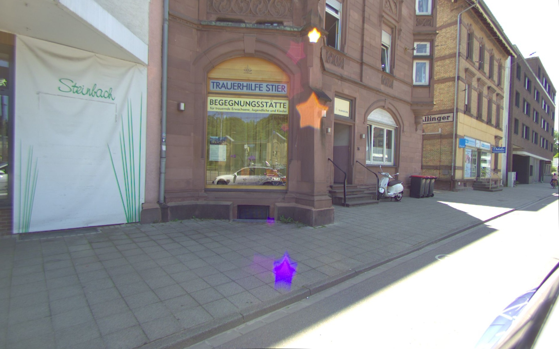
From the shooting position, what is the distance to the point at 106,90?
5726 mm

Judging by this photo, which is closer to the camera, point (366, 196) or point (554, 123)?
point (366, 196)

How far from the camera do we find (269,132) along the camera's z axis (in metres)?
7.79

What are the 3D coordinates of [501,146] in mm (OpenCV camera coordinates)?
(19606, -2101, 25058)

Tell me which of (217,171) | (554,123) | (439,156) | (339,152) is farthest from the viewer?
(554,123)

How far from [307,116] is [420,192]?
949 centimetres

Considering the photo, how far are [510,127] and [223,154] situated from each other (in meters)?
34.7

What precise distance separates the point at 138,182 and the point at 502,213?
460 inches

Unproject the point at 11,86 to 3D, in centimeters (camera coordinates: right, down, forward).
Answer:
(-447, -138, 488)

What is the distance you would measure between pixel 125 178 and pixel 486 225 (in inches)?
369

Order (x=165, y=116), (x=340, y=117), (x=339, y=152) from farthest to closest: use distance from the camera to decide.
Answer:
(x=339, y=152) > (x=340, y=117) > (x=165, y=116)

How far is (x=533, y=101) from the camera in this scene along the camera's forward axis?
3719 cm

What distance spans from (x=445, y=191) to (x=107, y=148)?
19246mm

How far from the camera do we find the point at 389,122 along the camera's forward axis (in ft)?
43.9

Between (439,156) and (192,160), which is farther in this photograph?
(439,156)

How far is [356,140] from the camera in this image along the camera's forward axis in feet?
37.5

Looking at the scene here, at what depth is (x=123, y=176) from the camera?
5992mm

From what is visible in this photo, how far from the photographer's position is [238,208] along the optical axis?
718 cm

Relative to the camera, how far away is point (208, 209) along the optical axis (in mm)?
6852

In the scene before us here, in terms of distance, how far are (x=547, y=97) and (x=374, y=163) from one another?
52260 mm

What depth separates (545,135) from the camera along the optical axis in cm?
4547

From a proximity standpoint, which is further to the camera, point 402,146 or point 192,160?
point 402,146

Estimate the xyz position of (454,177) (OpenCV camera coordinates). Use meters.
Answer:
(12.08, 0.42, 19.48)
